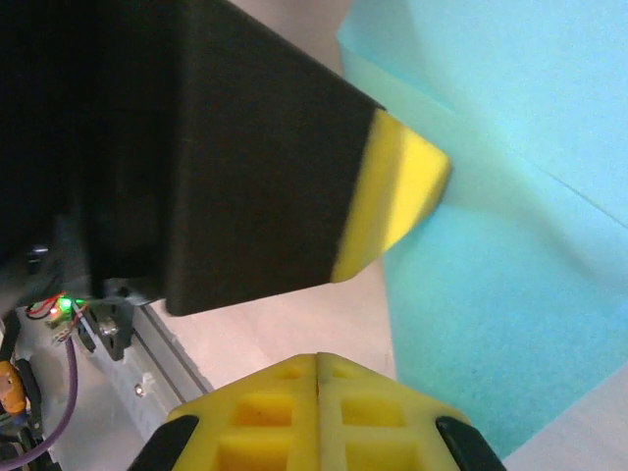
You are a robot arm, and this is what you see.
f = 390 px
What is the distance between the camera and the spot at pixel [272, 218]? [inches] 2.8 inches.
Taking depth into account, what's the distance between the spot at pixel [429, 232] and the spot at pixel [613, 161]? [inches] They're about 1.7 inches apart.
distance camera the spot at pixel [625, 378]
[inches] That's 3.2 inches.
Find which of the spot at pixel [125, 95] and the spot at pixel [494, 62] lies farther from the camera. I think the spot at pixel [494, 62].
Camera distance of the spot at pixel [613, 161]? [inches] 3.0 inches.
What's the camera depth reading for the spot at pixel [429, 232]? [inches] The depth is 4.1 inches.
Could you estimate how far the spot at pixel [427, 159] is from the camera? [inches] I'd say 3.1 inches.
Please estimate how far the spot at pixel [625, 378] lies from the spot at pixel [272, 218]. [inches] Estimated: 3.2 inches.
